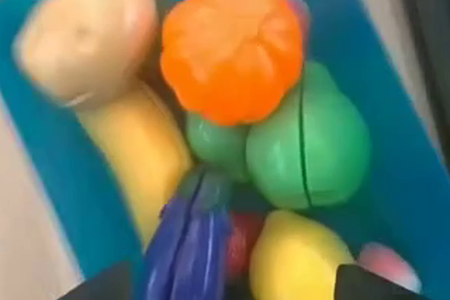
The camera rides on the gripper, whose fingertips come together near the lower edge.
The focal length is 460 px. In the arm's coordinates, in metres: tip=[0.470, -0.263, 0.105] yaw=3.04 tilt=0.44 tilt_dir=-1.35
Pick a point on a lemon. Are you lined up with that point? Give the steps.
Lemon: at (304, 285)
Where the gripper would land: (242, 276)
Error right in the picture ~ 0.022 m
Error up in the picture ~ -0.003 m
Picture right, in the arm's axes = (cos(yaw), sin(yaw)) = (cos(3.04), sin(3.04)) = (-0.995, 0.101)
Picture up, in the arm's axes = (-sin(yaw), cos(yaw)) = (-0.101, -0.995)
Move = error right * picture right + error up * picture up = 0.022 * (-0.995, 0.101) + (-0.003) * (-0.101, -0.995) = (-0.022, 0.005) m
New position = tip + move = (0.470, -0.263) + (-0.022, 0.005) = (0.448, -0.258) m
Length of the move = sqrt((-0.022)**2 + 0.005**2) = 0.023 m
Lined up (within 0.02 m)? 0.023 >= 0.02, so no
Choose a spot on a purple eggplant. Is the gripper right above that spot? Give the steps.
Purple eggplant: at (189, 262)
Where the gripper would land: (242, 276)
Error right in the picture ~ -0.019 m
Error up in the picture ~ 0.005 m
Picture right, in the arm's axes = (cos(yaw), sin(yaw)) = (cos(3.04), sin(3.04)) = (-0.995, 0.101)
Picture up, in the arm's axes = (-sin(yaw), cos(yaw)) = (-0.101, -0.995)
Move = error right * picture right + error up * picture up = -0.019 * (-0.995, 0.101) + 0.005 * (-0.101, -0.995) = (0.018, -0.007) m
New position = tip + move = (0.470, -0.263) + (0.018, -0.007) = (0.488, -0.270) m
Length of the move = sqrt(0.018**2 + (-0.007)**2) = 0.019 m
Lined up (within 0.02 m)? 0.019 < 0.02, so yes
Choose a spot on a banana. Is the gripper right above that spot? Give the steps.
Banana: at (141, 145)
Where the gripper would land: (242, 276)
Error right in the picture ~ -0.040 m
Error up in the picture ~ 0.052 m
Picture right, in the arm's axes = (cos(yaw), sin(yaw)) = (cos(3.04), sin(3.04)) = (-0.995, 0.101)
Picture up, in the arm's axes = (-sin(yaw), cos(yaw)) = (-0.101, -0.995)
Move = error right * picture right + error up * picture up = -0.040 * (-0.995, 0.101) + 0.052 * (-0.101, -0.995) = (0.035, -0.056) m
New position = tip + move = (0.470, -0.263) + (0.035, -0.056) = (0.505, -0.319) m
Length of the move = sqrt(0.035**2 + (-0.056)**2) = 0.066 m
Lined up (within 0.02 m)? 0.066 >= 0.02, so no
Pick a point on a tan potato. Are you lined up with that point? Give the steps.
Tan potato: at (85, 37)
Where the gripper would land: (242, 276)
Error right in the picture ~ -0.055 m
Error up in the picture ~ 0.085 m
Picture right, in the arm's axes = (cos(yaw), sin(yaw)) = (cos(3.04), sin(3.04)) = (-0.995, 0.101)
Picture up, in the arm's axes = (-sin(yaw), cos(yaw)) = (-0.101, -0.995)
Move = error right * picture right + error up * picture up = -0.055 * (-0.995, 0.101) + 0.085 * (-0.101, -0.995) = (0.046, -0.090) m
New position = tip + move = (0.470, -0.263) + (0.046, -0.090) = (0.516, -0.353) m
Length of the move = sqrt(0.046**2 + (-0.090)**2) = 0.101 m
Lined up (within 0.02 m)? 0.101 >= 0.02, so no
